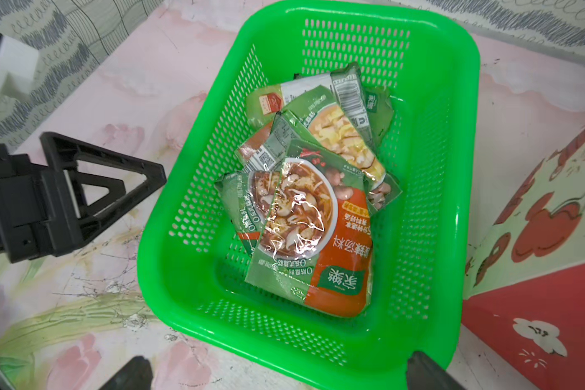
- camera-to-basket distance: 34 centimetres
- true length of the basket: 37 centimetres
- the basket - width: 27 centimetres
